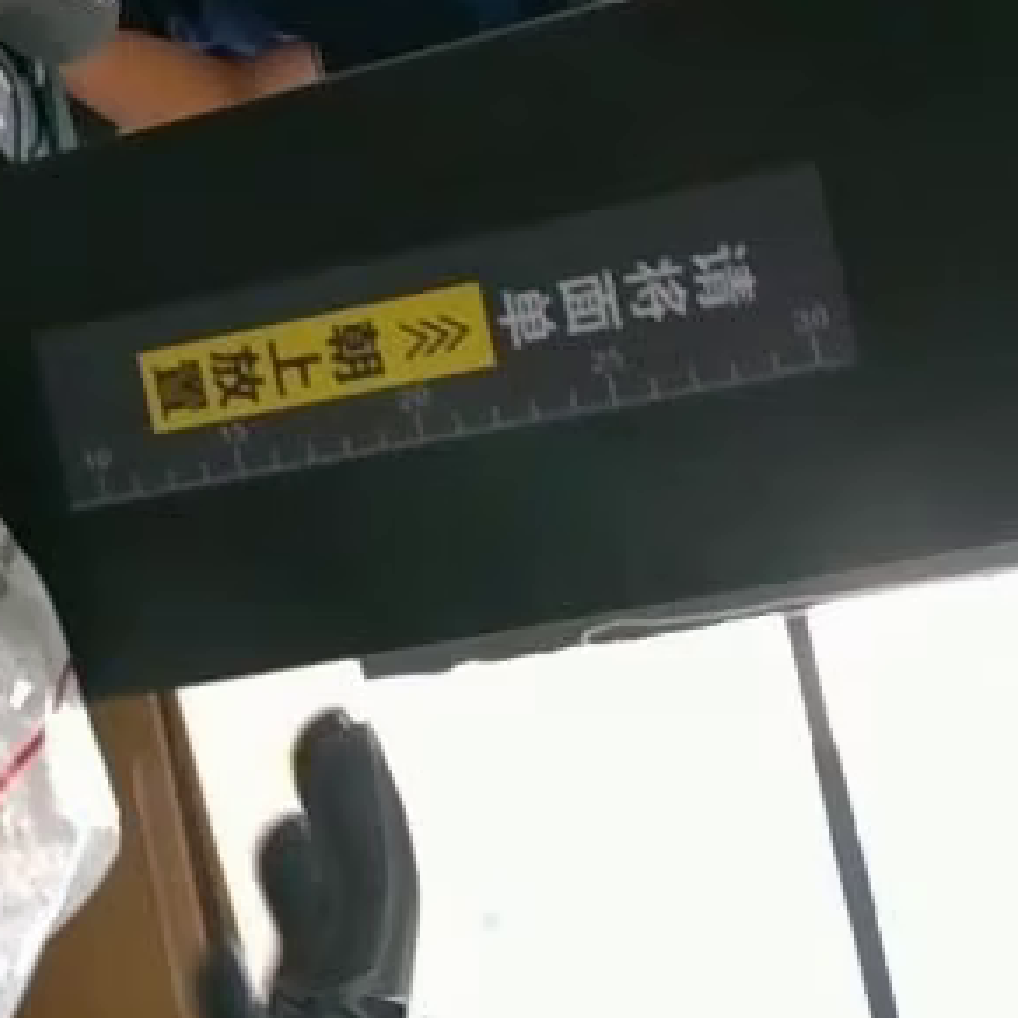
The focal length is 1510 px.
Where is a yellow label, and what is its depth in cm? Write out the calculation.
Position in the image: (372, 348)
Edges: (144, 396), (486, 324)
Size in the image = sqrt((486 - 144)**2 + (396 - 324)**2) = 349 px
Physical size ~ 9.0 cm
Depth = focal length * physical size / size in the image = 1510 * 9.0 / 349 = 38.9 cm
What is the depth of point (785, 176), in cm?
34.7
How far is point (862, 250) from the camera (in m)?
0.344
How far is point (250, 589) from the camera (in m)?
0.389
